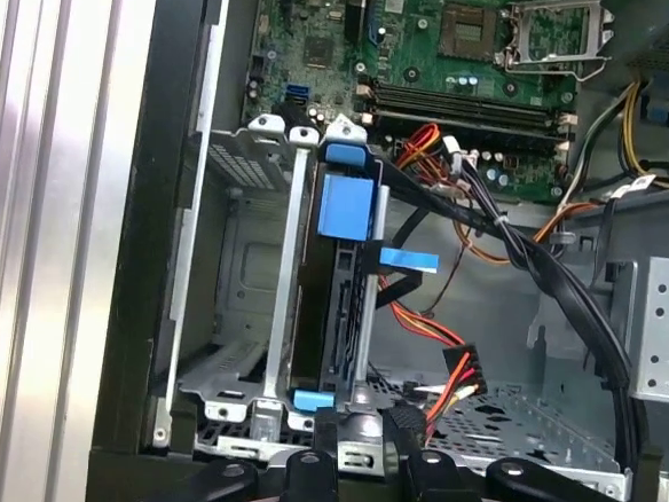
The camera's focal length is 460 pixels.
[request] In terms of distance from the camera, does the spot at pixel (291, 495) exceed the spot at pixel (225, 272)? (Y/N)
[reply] N.
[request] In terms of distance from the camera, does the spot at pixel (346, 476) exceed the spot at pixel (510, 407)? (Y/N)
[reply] N.
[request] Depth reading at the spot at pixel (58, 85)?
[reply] 35.3 centimeters.
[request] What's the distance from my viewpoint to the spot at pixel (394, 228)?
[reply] 35.1 centimeters.
